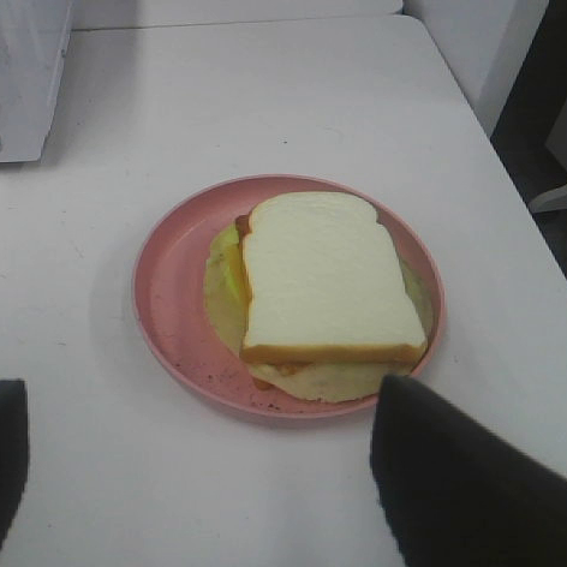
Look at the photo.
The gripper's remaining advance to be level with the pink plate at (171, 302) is 11.3 inches.
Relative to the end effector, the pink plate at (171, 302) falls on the left.
